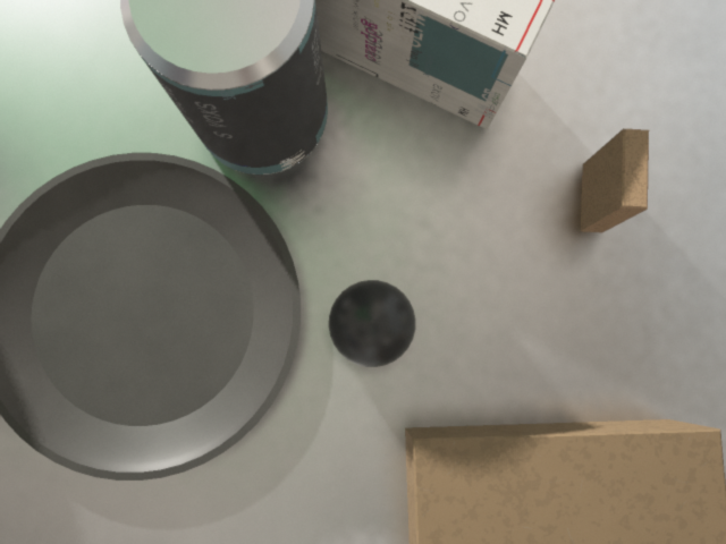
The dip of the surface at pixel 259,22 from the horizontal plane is 0°.
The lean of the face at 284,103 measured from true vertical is 0°.
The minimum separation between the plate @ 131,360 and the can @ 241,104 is 0.2 in.
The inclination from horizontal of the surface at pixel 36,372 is 22°.
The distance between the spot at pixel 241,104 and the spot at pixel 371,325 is 4.3 in.
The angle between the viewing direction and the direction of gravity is 7°.
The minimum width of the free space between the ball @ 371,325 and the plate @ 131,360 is 0.6 in.
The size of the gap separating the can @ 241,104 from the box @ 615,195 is 5.1 in.
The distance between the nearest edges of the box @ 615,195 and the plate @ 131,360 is 5.5 in.
